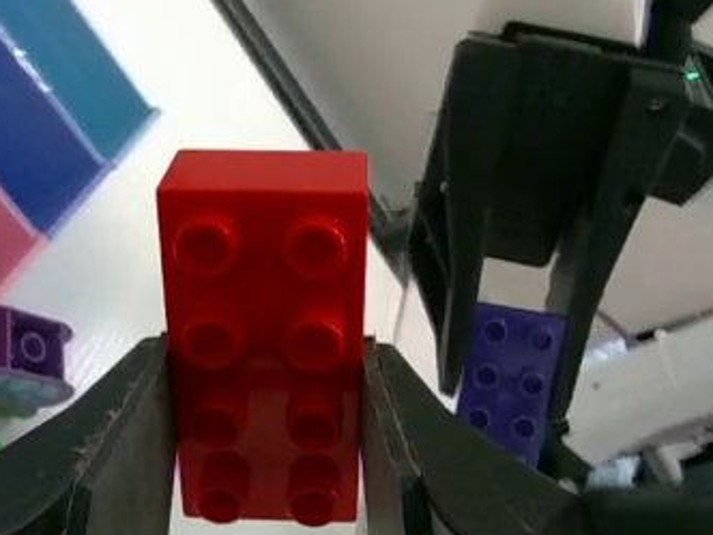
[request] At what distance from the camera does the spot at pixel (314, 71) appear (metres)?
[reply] It's about 1.033 m away.
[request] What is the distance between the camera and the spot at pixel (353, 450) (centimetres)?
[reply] Around 14.2 cm.
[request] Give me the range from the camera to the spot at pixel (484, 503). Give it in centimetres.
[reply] Depth: 7.8 cm.
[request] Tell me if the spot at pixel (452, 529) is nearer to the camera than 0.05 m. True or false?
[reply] false
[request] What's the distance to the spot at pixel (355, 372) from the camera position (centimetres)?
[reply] 13.6 cm from the camera.
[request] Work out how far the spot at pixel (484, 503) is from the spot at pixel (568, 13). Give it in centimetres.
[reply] 25.6 cm or so.
